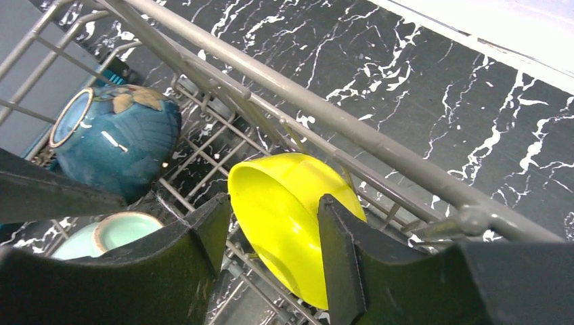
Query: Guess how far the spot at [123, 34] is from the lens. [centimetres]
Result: about 43.3 cm
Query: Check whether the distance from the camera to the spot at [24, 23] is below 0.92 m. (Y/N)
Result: Y
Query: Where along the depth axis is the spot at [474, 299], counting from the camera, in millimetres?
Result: about 32 mm
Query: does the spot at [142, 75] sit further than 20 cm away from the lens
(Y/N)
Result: Y
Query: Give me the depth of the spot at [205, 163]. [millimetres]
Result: about 344 mm
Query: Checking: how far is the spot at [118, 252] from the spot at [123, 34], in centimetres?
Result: about 46.7 cm
